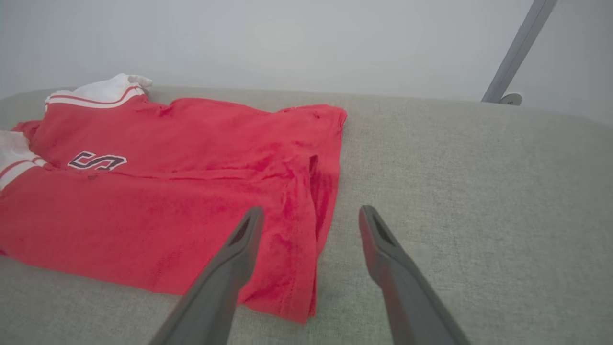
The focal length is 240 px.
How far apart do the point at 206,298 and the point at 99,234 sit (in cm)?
19.4

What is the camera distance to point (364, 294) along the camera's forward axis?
15.8 centimetres

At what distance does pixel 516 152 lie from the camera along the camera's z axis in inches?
9.05

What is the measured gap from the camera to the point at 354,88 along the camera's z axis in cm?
43.9

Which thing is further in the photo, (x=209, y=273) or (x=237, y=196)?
(x=237, y=196)

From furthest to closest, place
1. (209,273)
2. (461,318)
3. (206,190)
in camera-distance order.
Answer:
1. (206,190)
2. (461,318)
3. (209,273)

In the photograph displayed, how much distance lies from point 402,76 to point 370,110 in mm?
173

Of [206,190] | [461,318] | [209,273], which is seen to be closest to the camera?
[209,273]

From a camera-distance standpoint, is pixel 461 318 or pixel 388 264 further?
pixel 461 318

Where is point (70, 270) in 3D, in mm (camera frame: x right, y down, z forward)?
(-189, 80, 179)

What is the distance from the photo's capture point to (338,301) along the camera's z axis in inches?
6.17

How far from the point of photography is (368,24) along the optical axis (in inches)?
14.15

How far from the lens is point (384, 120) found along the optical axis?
279 millimetres

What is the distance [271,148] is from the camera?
0.231 meters

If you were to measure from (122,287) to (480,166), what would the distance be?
32.5 centimetres

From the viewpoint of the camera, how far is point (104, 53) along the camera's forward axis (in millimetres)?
461

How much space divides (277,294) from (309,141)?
0.138m

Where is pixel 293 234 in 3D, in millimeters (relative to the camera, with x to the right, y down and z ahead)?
(-9, 45, 168)

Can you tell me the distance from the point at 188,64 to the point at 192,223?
388mm

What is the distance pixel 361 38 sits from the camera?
376mm

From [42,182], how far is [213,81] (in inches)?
12.82

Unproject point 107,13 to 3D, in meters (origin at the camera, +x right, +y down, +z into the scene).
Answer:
(-0.358, -0.285, 0.402)
